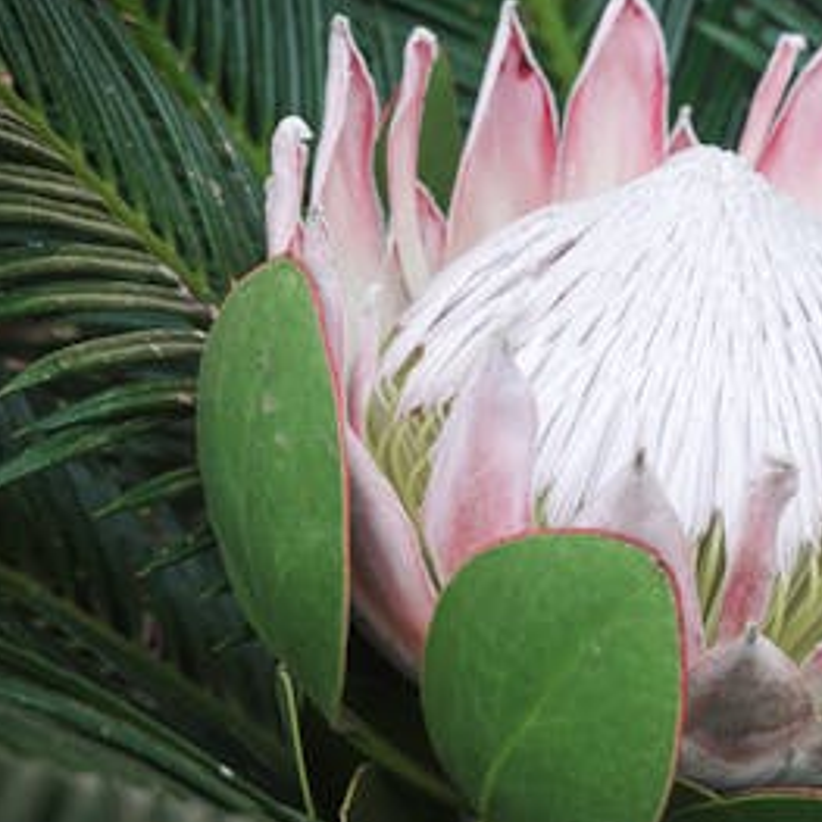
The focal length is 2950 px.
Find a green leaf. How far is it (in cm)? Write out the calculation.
Pixel: (279, 473)
Opposite edges: (254, 273), (326, 714)
Apparent span = √((326 - 254)² + (714 - 273)²) = 447 px
Real span ≈ 7.5 cm
Distance from the camera = focal length × real span / apparent span = 2950 × 7.5 / 447 = 49.5 cm
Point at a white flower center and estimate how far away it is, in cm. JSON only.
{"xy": [701, 348], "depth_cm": 54.2}
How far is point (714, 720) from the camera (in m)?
0.52
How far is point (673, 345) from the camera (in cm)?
54.2
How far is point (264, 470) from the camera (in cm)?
49.8
